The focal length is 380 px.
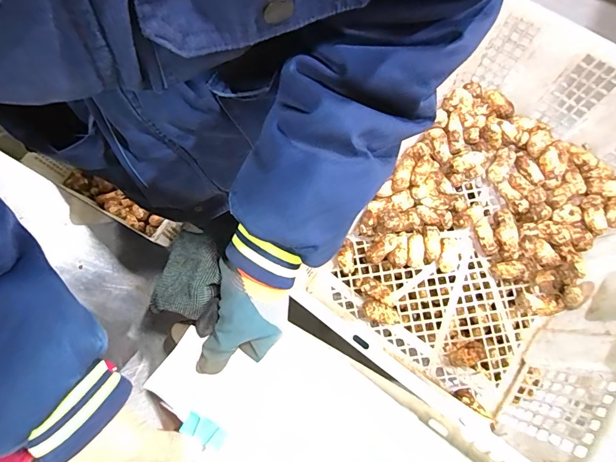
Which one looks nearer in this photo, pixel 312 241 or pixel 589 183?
pixel 312 241

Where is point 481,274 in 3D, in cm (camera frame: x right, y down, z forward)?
(24.6, 6.1, 54.3)

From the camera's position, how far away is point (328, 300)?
54.1cm

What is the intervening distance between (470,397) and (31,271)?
0.505 meters

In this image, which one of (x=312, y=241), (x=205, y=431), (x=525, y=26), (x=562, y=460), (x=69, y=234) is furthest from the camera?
(x=525, y=26)

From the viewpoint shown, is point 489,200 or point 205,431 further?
point 489,200

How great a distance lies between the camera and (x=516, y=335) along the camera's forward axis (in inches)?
20.91

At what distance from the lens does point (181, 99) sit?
1.030 ft

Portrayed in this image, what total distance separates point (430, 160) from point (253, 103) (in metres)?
0.309

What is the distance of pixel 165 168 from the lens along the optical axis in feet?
1.319

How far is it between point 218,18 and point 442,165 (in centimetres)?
47.1

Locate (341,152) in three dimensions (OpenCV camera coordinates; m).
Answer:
(0.024, -0.055, 0.273)

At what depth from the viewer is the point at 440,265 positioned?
1.753 feet

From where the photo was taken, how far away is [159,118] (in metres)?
0.326

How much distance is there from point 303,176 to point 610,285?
0.447 metres

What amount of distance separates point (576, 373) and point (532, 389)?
62 mm

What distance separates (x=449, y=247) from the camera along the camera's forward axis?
533 millimetres

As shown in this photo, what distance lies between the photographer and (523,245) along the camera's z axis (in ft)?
1.765

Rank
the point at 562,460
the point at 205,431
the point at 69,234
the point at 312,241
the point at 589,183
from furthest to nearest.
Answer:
the point at 589,183, the point at 69,234, the point at 562,460, the point at 205,431, the point at 312,241

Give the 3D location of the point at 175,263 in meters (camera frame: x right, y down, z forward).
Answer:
(-0.120, 0.029, 0.347)

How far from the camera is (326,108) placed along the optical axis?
0.268m

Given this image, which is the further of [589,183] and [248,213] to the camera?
[589,183]

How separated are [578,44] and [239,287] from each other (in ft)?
1.755
